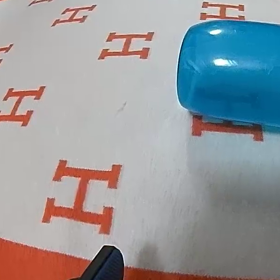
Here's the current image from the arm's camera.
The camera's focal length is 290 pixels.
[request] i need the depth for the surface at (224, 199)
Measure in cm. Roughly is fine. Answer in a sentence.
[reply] From the viewpoint of this photo, the surface at (224, 199) is 15 centimetres away.
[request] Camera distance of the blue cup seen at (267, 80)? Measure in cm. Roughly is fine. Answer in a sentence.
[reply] The z-distance from the camera to the blue cup seen at (267, 80) is 14 centimetres.
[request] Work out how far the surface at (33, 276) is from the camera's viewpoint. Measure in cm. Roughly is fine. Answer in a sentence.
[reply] The depth of the surface at (33, 276) is 14 centimetres.
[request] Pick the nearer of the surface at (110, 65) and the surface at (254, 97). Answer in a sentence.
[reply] Of the surface at (110, 65) and the surface at (254, 97), the camera is closer to the surface at (254, 97).
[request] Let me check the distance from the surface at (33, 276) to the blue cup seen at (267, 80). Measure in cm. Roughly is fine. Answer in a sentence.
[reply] A straight line from the surface at (33, 276) to the blue cup seen at (267, 80) would be 17 centimetres long.
